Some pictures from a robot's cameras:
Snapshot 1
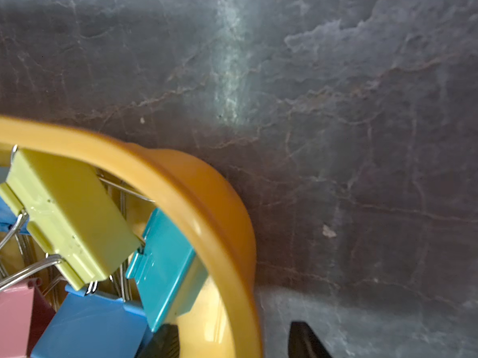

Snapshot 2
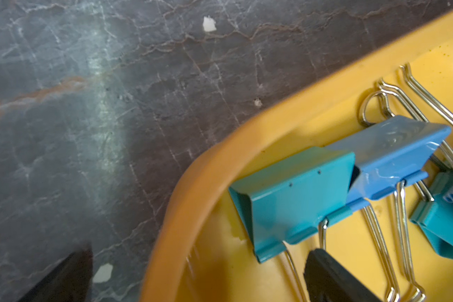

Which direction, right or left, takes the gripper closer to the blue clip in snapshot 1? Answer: Left.
